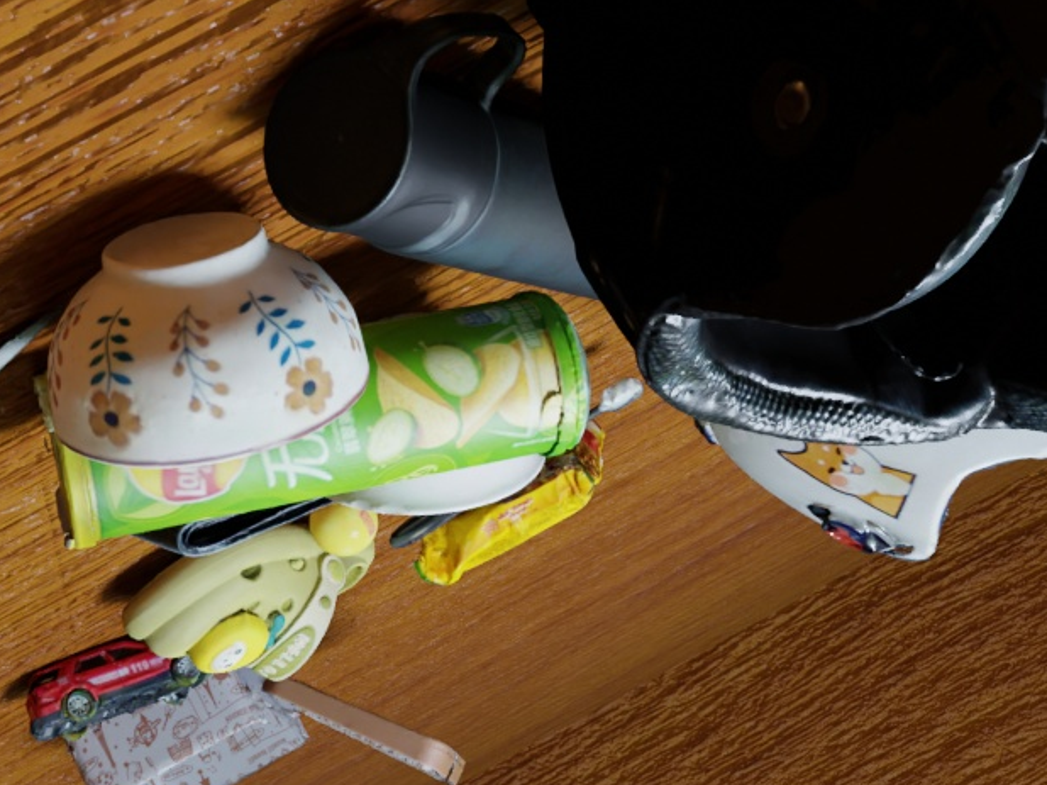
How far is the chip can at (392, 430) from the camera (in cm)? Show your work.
Edges: (59, 472), (588, 367)
Actual size across the view: about 22.0 cm
Size in the image = sqrt((588 - 59)^2 + (472 - 367)^2) = 539 px
Focal length: about 1550 px
Depth = focal length * actual size / size in the image = 1550 * 22.0 / 539 = 63.3 cm
